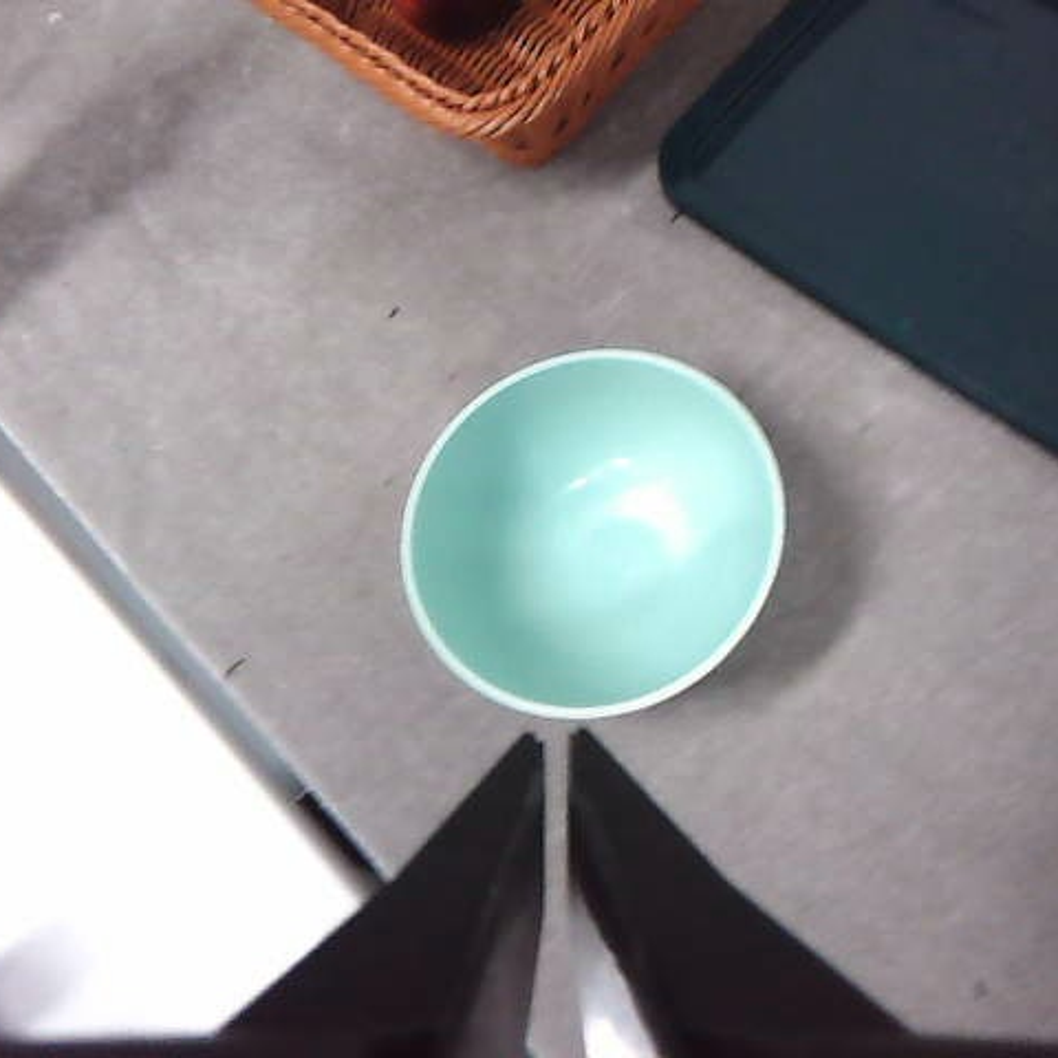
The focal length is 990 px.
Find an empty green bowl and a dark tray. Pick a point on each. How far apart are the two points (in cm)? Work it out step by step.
Empty green bowl: at (594, 532), depth ≈ 35.9 cm
Dark tray: at (997, 221), depth ≈ 36.4 cm
Offset across the image ≈ 18.6 cm
Depth offset = 36.4 - 35.9 = 0.5 cm
Total distance = √(offset across the image² + depth offset²) = √(18.6² + 0.5²) = 18.6 cm
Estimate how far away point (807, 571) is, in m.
0.343
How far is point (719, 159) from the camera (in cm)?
40.4
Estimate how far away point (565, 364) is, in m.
0.329
